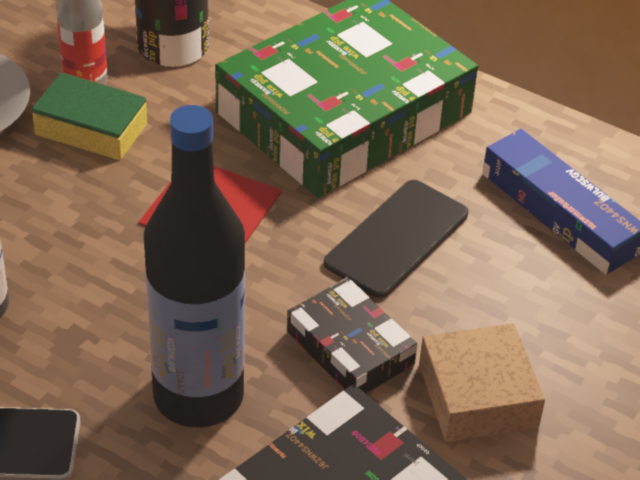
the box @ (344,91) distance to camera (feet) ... 4.9
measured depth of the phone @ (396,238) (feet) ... 4.7
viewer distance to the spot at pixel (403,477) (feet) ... 4.0
